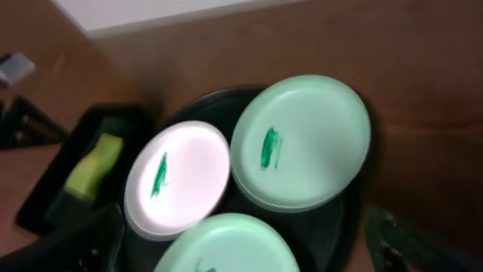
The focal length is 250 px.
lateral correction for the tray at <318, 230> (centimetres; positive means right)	9
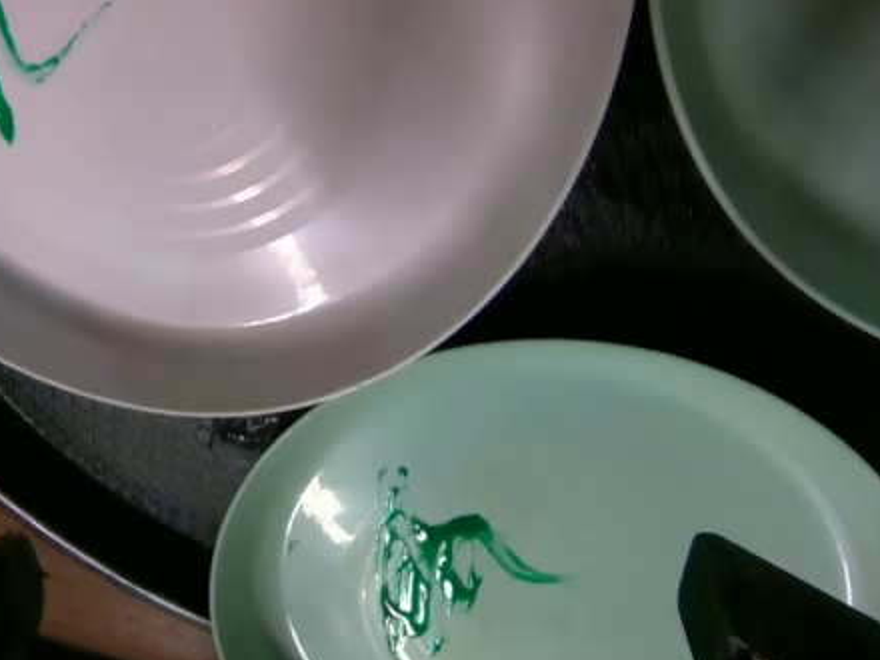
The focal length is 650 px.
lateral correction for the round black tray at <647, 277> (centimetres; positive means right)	7
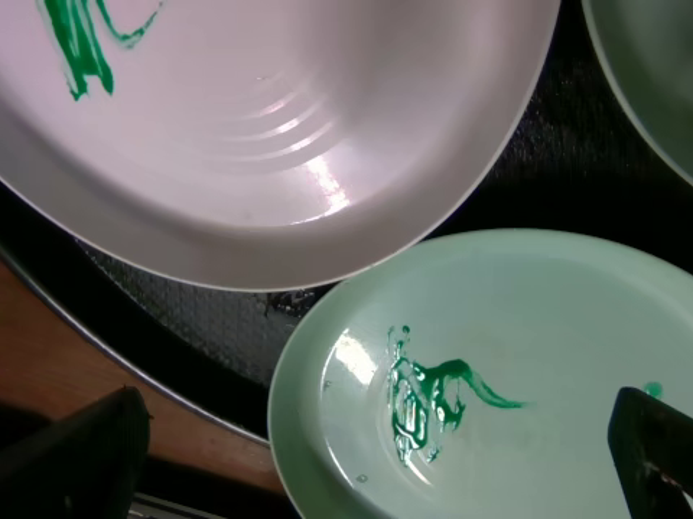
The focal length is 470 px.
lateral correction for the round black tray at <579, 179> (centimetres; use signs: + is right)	7
